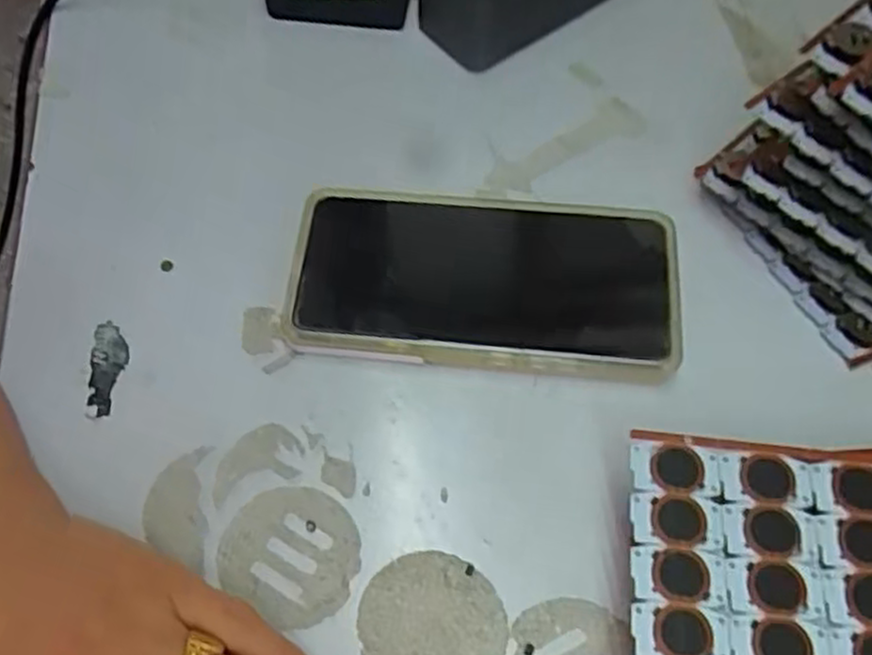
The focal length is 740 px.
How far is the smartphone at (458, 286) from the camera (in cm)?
32.8
